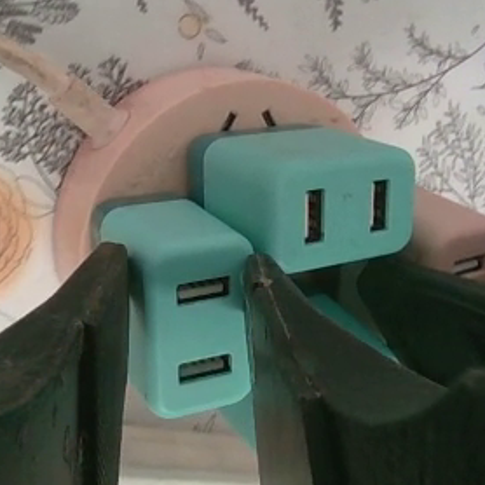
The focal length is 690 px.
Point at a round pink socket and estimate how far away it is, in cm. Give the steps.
Position in the image: (184, 105)
Opposite edges: (56, 205), (295, 85)
Size in the image = √((295 - 56)² + (205 - 85)²) = 267 px
Physical size ≈ 7.6 cm
Depth = focal length · physical size / size in the image = 690 · 7.6 / 267 = 19.6 cm
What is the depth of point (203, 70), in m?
0.20
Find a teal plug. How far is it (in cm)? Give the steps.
Position in the image: (189, 349)
Opposite edges: (167, 201), (211, 408)
Size in the image = √((211 - 167)² + (408 - 201)²) = 212 px
Physical size ≈ 4.8 cm
Depth = focal length · physical size / size in the image = 690 · 4.8 / 212 = 15.6 cm
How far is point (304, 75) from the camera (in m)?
0.23
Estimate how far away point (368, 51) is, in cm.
24.3
